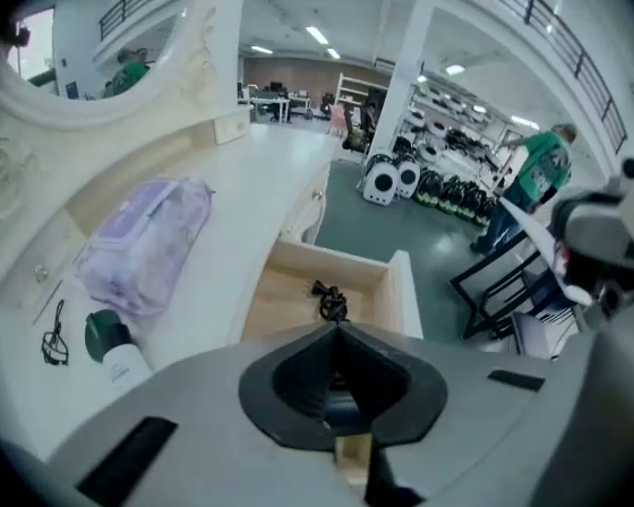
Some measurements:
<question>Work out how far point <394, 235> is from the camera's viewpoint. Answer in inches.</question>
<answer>60.3 in.</answer>
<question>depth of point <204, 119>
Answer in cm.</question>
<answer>30.4 cm.</answer>
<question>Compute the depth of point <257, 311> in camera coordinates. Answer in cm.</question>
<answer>28.9 cm.</answer>
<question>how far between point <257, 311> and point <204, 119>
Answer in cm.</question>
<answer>45.2 cm.</answer>
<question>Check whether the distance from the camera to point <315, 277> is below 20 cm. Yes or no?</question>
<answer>No.</answer>
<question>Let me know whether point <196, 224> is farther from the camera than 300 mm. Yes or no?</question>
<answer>No.</answer>
